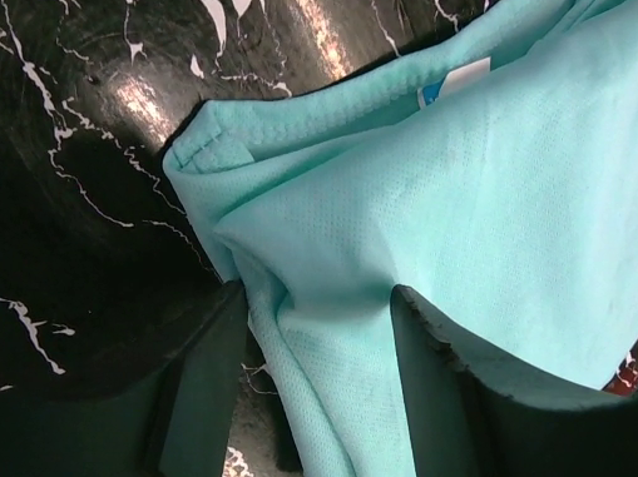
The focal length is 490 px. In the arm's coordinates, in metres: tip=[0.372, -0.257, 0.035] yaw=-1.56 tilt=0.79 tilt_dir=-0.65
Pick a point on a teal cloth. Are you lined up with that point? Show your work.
Teal cloth: pixel (530, 199)
Where the gripper would land if it went straight down: (319, 299)
Error right in the picture ≈ 0.083 m
Error up in the picture ≈ 0.025 m
Picture right, in the arm's axes = (cos(yaw), sin(yaw)) = (cos(-1.56), sin(-1.56)) = (0.011, -1.000)
Picture up, in the arm's axes = (-sin(yaw), cos(yaw)) = (1.000, 0.011)
Move = error right × picture right + error up × picture up = 0.083 × (0.011, -1.000) + 0.025 × (1.000, 0.011) = (0.026, -0.083) m
Target = tip + move = (0.372, -0.257) + (0.026, -0.083) = (0.398, -0.340) m
Length of the move = √(0.026² + (-0.083)²) = 0.087 m
Lined up (within 0.02 m)? 0.087 ≥ 0.02, so no
